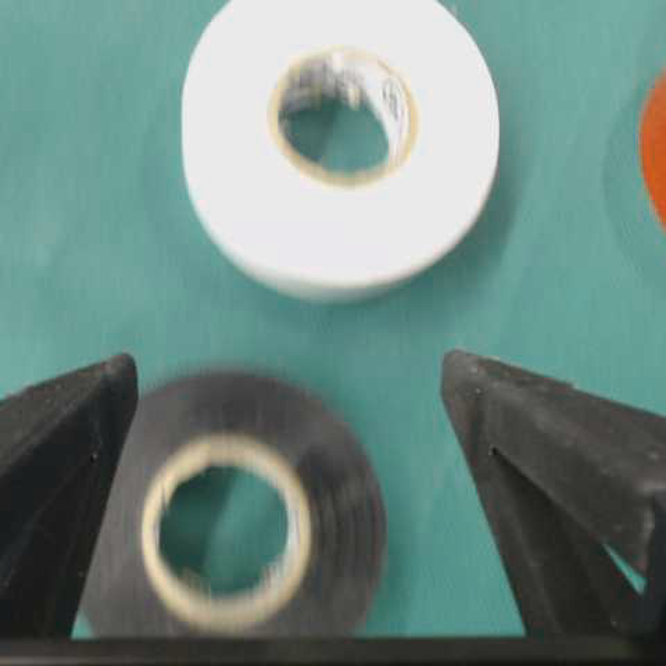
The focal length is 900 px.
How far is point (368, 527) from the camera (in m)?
0.200
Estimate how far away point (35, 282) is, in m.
0.222
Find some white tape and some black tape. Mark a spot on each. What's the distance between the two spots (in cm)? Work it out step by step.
White tape: pixel (321, 235), depth ≈ 21.0 cm
Black tape: pixel (269, 410), depth ≈ 20.3 cm
Gap across the image ≈ 4.2 cm
Depth gap = 21.0 - 20.3 = 0.7 cm
Total distance = √(gap across the image² + depth gap²) = √(4.2² + 0.7²) = 4.3 cm
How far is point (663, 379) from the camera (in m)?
0.231
